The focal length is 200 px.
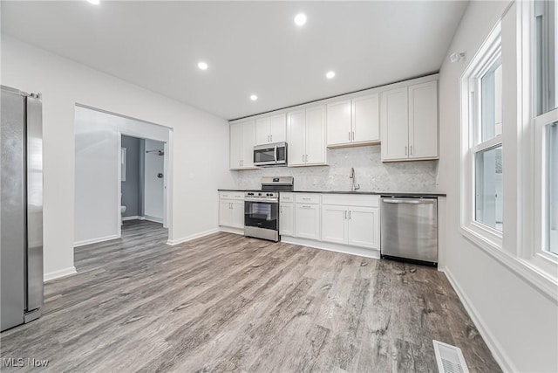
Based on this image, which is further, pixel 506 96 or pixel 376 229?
pixel 376 229

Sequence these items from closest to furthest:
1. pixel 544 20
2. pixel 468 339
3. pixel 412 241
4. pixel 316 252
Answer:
pixel 544 20 < pixel 468 339 < pixel 412 241 < pixel 316 252

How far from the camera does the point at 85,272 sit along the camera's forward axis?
94.0 inches

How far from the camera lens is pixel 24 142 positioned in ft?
5.00

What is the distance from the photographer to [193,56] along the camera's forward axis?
234cm

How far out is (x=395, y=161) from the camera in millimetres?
3043

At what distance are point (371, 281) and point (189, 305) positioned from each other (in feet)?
5.96

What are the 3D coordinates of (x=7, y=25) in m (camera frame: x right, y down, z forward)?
(-2.53, -1.49, 1.89)

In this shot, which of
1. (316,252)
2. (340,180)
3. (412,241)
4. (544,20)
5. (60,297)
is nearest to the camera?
(544,20)

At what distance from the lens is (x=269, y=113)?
13.6ft

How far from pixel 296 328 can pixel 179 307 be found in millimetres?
999

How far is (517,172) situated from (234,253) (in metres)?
2.95

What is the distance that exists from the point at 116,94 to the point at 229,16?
2082 mm

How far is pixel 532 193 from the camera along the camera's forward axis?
0.99m

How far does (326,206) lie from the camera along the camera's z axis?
3250 mm

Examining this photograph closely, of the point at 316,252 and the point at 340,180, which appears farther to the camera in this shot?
the point at 340,180

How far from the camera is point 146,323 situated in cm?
151

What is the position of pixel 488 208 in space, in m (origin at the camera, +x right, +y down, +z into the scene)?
(1.67, 0.17, 1.61)

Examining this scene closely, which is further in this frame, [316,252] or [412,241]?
[316,252]

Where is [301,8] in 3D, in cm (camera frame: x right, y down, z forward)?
(19, -148, 169)

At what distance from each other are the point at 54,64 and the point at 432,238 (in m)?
4.87

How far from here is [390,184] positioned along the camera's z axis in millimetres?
3266

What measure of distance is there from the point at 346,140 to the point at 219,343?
3.08 metres
